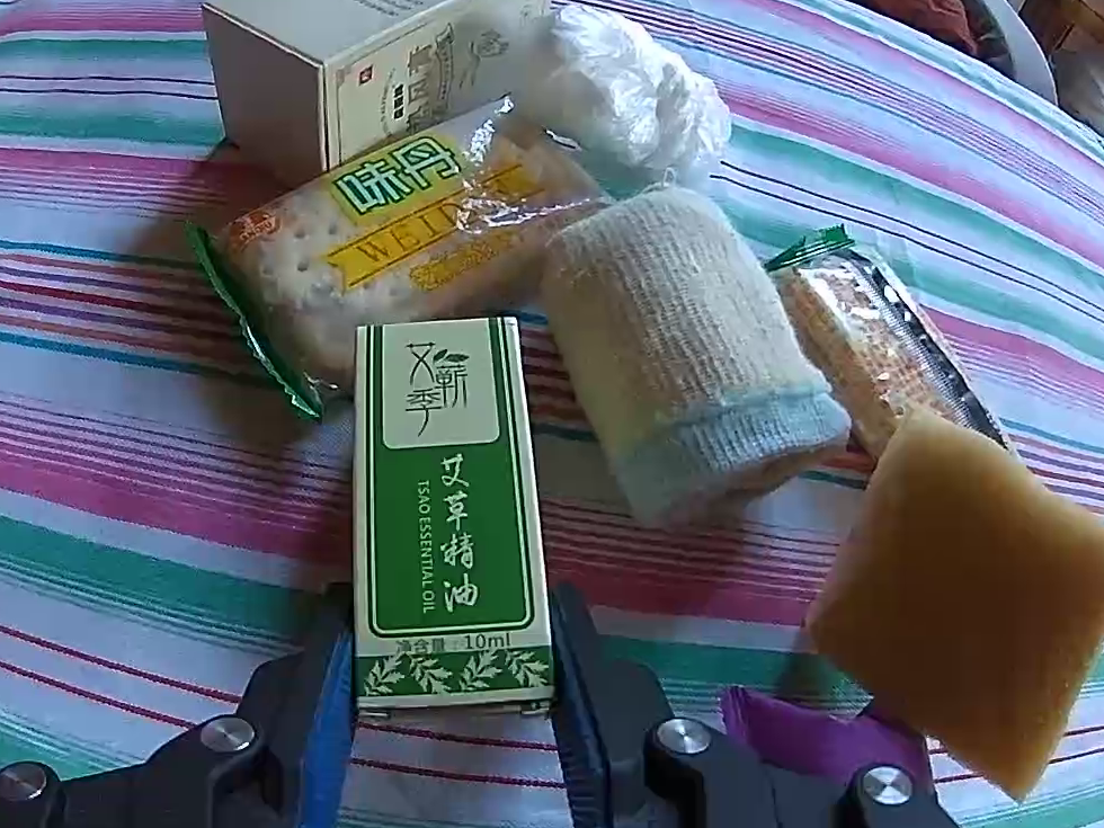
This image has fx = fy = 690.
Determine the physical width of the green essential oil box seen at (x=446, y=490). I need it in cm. 3.0 centimeters or so.
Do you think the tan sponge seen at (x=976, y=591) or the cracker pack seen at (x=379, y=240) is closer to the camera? The tan sponge, it seems.
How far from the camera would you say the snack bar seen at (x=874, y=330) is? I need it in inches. It's 6.2 inches away.
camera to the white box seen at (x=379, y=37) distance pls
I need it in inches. 5.8 inches or so.
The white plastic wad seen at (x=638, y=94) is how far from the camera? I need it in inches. I'd estimate 6.5 inches.
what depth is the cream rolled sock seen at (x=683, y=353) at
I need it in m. Maybe 0.127 meters.
